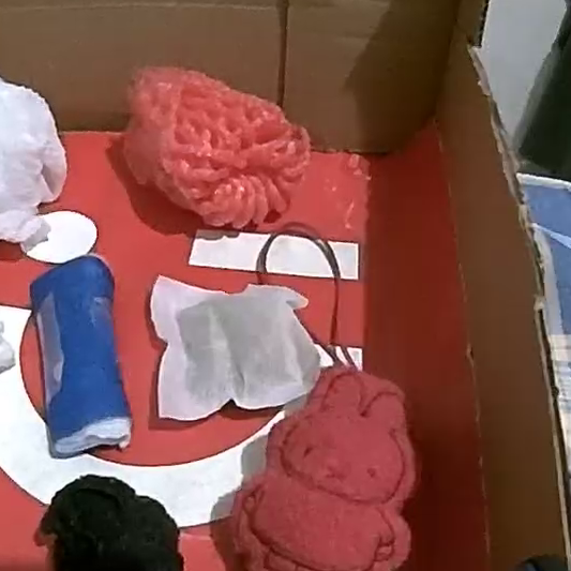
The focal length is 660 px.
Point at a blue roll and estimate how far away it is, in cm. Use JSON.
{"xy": [87, 411], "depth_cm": 18.8}
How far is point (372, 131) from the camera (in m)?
0.278
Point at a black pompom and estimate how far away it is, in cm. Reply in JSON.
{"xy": [111, 538], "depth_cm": 15.0}
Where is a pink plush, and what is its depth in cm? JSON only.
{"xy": [224, 151], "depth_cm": 23.0}
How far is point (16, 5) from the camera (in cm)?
25.0
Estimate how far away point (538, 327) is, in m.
0.133
